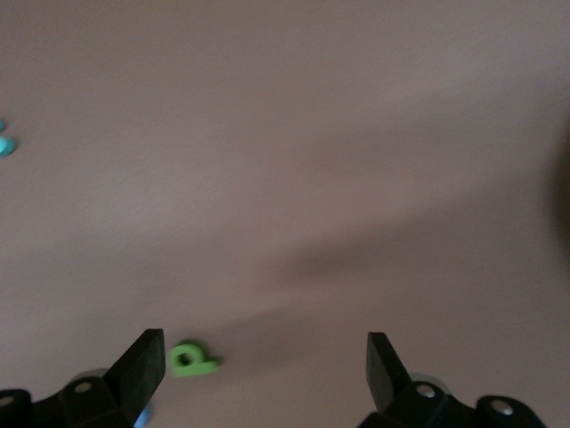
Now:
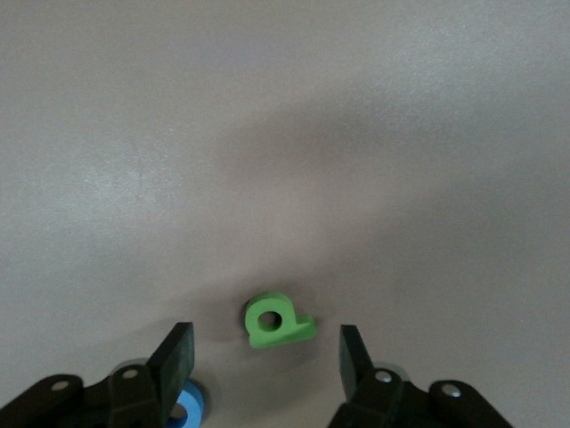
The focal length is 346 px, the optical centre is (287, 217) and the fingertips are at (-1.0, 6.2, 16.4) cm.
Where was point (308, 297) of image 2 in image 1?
[220, 342]
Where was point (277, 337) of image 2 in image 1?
[188, 371]
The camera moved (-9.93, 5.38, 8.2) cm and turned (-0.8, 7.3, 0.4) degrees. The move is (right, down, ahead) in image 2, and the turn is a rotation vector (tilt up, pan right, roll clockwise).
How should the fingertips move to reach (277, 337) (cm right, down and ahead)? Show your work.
In image 1: (188, 371)
Lens distortion: small
Without the rotation = (188, 371) rotated by (0.8, -7.3, -0.4) degrees = (140, 373)
Parallax in x = 140 - 277 = -137 px
Pixels from centre = 140 - 287 = -147 px
Depth = (focal length * move right - pixels from centre * move ahead) / parallax = (346 * (-9.93) - (-147) * 8.2) / (-137) = (-3435.78 - (-1205.4)) / (-137) = -2230.38 / (-137) = 16.3 cm
Right of the camera = (x - centre x) * depth / focal length = (277 - 287) * 16.3 / 346 = -0.5 cm
Down from the camera = (y - centre y) * depth / focal length = (337 - 217) * 16.3 / 346 = 5.7 cm
From the fingertips = (right, down, depth) - fingertips = (-0.5, 5.7, 16.3) - (-1.0, 6.2, 16.4) = (0.5, -0.5, -0.1) cm
Between the fingers? yes
